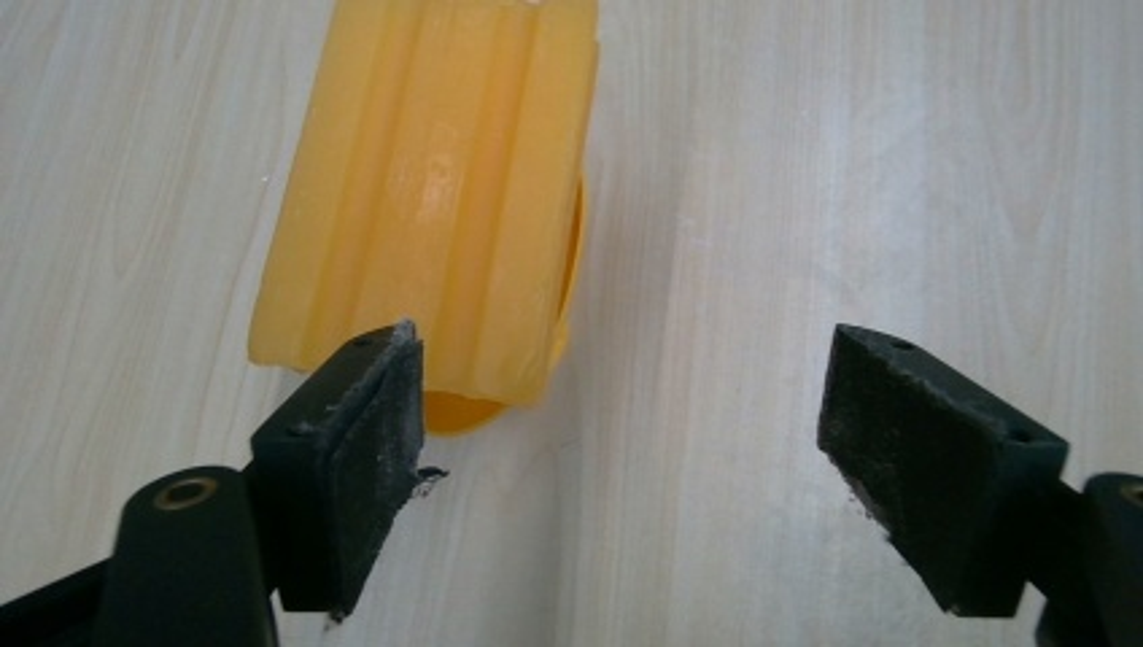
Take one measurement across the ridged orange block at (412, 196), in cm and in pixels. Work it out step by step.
Physical size ≈ 7.2 cm
Edge pixels: (291, 177), (576, 223)
Size in pixels = √((576 − 291)² + (223 − 177)²) = 289 px
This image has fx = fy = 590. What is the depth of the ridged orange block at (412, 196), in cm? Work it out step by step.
Distance from the camera = focal length × physical size / size in pixels = 590 × 7.2 / 289 = 14.7 cm
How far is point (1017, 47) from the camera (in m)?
0.23
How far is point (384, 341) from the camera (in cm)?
8.8
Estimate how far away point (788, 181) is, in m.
0.23
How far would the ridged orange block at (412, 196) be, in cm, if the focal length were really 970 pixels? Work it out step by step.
Distance from the camera = focal length × physical size / size in pixels = 970 × 7.2 / 289 = 24.2 cm
